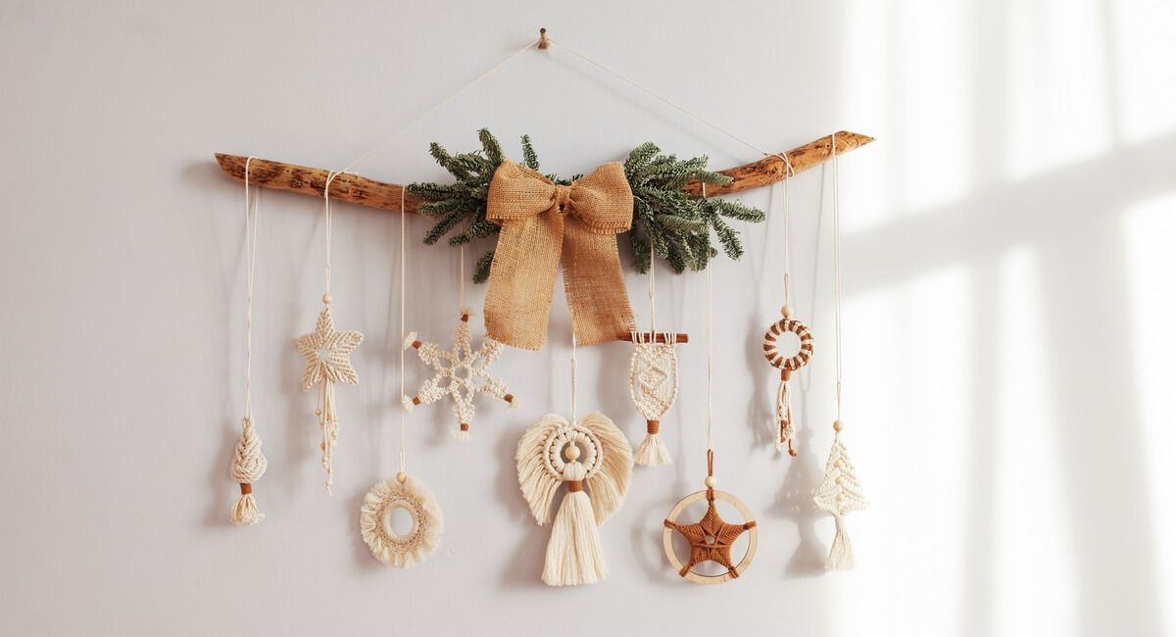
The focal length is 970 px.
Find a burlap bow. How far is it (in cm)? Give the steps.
Pixel: (554, 243)
Endpoints: (537, 347), (563, 187)
Apparent span = √((563 − 537)² + (347 − 187)²) = 162 px
Actual span ≈ 15.6 cm
Distance from the camera = focal length × actual span / apparent span = 970 × 15.6 / 162 = 93.4 cm
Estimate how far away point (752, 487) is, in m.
1.033
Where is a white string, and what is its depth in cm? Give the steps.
Pixel: (836, 260)
Endpoints: (834, 133), (839, 419)
Apparent span = √((839 − 834)² + (419 − 133)²) = 286 px
Actual span ≈ 31.3 cm
Distance from the camera = focal length × actual span / apparent span = 970 × 31.3 / 286 = 106.2 cm
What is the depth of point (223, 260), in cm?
96.0
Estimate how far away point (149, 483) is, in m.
0.942
